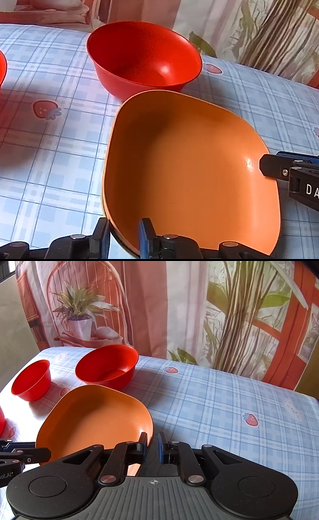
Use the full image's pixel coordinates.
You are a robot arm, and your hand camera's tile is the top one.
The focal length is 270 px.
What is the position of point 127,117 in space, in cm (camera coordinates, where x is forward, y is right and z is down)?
(19.7, -2.2, -0.9)

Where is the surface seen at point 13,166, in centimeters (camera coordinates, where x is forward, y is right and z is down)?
(19.3, -11.3, 2.8)

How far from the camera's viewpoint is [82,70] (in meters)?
0.28

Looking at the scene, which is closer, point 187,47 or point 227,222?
point 227,222

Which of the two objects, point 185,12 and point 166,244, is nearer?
point 166,244

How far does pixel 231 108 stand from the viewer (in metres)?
0.31

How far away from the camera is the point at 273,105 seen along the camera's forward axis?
1.108ft

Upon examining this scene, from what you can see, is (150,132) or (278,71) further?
(278,71)

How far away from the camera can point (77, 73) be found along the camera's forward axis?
0.28 meters

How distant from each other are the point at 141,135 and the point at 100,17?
30.2 cm

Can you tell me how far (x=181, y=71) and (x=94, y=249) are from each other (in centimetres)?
22.5

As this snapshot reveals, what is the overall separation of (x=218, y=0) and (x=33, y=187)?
369 mm

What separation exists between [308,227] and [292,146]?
100 millimetres

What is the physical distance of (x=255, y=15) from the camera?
1.313 ft

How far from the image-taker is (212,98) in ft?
1.01

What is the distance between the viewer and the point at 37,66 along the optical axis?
27.3 cm

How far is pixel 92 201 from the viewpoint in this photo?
0.19 m
